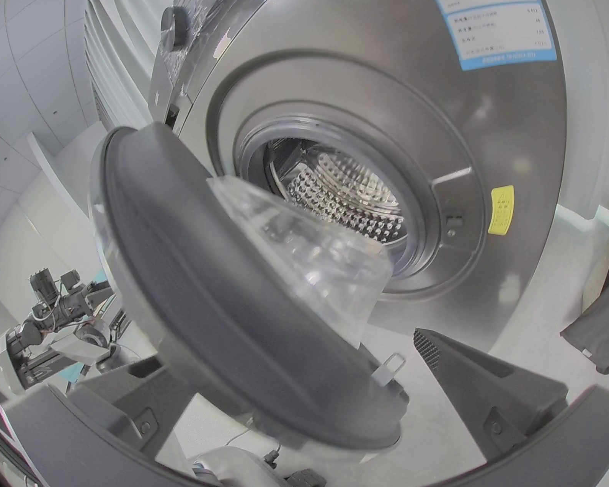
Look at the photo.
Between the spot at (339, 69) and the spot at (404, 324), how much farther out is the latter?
about 12.8 inches
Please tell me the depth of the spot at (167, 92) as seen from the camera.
about 9.1 inches
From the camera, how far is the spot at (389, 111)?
about 5.1 inches
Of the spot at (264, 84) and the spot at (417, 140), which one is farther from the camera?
the spot at (264, 84)
